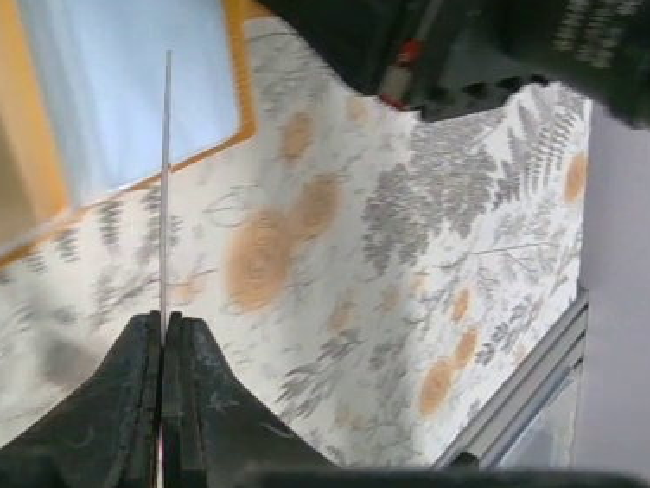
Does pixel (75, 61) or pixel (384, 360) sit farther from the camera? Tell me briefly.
I think pixel (384, 360).
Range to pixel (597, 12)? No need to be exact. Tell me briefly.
I'd say 182 mm.
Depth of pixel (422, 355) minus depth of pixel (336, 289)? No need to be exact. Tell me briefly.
Around 99 mm, I think.
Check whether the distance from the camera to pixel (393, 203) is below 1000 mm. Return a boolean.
True
